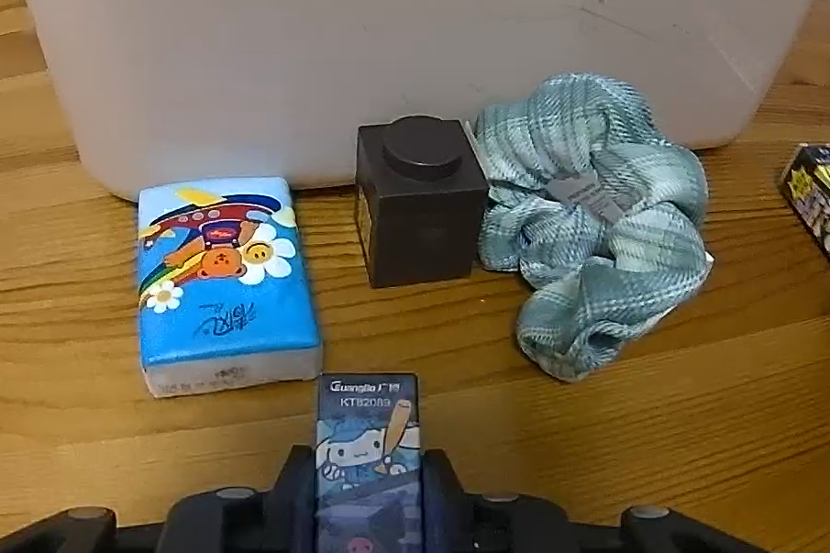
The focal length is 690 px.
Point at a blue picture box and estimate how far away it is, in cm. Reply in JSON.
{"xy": [223, 283], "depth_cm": 18.0}
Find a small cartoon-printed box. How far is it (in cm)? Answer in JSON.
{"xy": [370, 540], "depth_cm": 12.9}
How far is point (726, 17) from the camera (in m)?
0.189
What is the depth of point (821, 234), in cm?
23.0
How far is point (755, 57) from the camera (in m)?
0.210
